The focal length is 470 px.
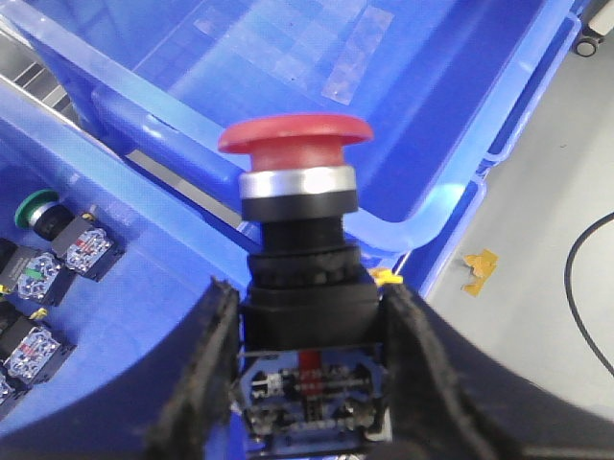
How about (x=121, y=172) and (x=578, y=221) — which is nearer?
(x=121, y=172)

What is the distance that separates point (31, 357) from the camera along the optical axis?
333 millimetres

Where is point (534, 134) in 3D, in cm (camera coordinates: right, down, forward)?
(74.5, -24.3, 155.7)

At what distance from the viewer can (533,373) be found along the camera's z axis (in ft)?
4.042

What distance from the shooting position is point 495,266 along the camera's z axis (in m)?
1.368

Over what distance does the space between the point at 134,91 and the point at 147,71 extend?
21.3cm

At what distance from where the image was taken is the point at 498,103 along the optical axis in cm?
27.6

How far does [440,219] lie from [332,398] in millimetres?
159

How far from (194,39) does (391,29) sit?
8.05 inches

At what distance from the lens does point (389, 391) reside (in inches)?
4.14

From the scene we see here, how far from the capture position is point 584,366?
122.8 centimetres

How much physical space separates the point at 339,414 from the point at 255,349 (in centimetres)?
2.4

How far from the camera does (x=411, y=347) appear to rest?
9.2 cm

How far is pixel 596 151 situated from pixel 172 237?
63.78 inches

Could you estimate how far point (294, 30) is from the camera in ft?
1.606

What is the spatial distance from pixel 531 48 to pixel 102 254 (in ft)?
1.086

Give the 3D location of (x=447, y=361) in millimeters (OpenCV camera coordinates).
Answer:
(24, 26, 81)

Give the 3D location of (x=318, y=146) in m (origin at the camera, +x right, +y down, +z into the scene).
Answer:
(0.002, -0.014, 0.108)

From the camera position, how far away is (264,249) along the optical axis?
0.374ft

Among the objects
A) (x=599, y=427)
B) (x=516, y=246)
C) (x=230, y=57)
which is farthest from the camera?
(x=516, y=246)

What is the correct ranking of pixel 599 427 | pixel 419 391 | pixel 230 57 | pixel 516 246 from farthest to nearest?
1. pixel 516 246
2. pixel 230 57
3. pixel 419 391
4. pixel 599 427

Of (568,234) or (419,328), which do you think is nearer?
(419,328)
